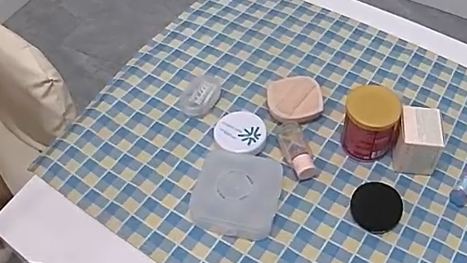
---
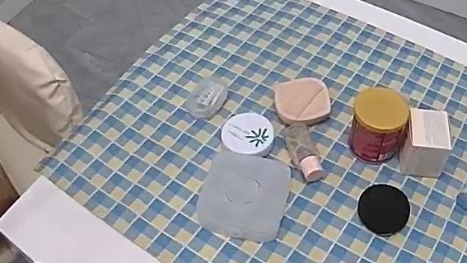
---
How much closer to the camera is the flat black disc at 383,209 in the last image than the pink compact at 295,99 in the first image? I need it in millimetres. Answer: 79 millimetres
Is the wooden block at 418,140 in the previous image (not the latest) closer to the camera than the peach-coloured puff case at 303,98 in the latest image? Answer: yes
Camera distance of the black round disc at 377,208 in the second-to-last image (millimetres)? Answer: 488 millimetres
